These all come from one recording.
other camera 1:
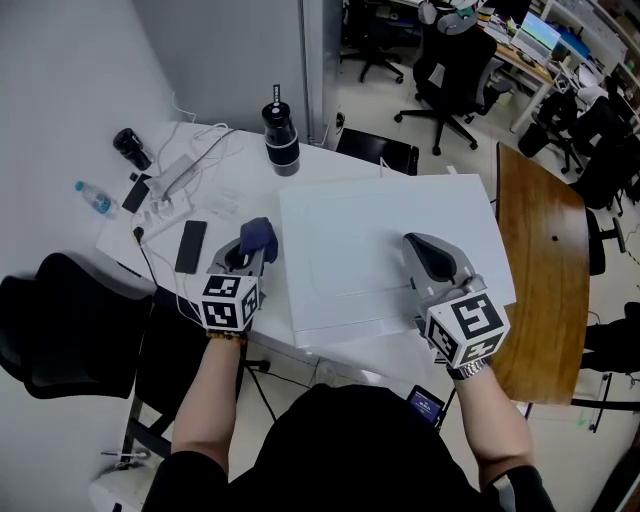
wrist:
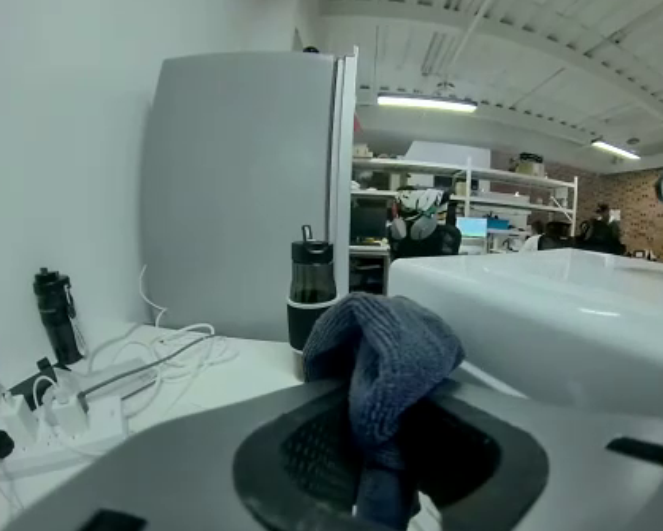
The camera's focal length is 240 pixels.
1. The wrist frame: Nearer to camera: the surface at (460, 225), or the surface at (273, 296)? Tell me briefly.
The surface at (273, 296) is closer.
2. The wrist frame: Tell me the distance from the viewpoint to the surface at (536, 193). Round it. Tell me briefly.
That's 121 in.
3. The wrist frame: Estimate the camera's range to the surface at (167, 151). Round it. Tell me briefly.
The camera is 22 in from the surface at (167, 151).
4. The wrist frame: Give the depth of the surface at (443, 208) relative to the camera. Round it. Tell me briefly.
53 in, roughly.
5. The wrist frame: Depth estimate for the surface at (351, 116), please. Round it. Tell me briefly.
I'd estimate 21 in.
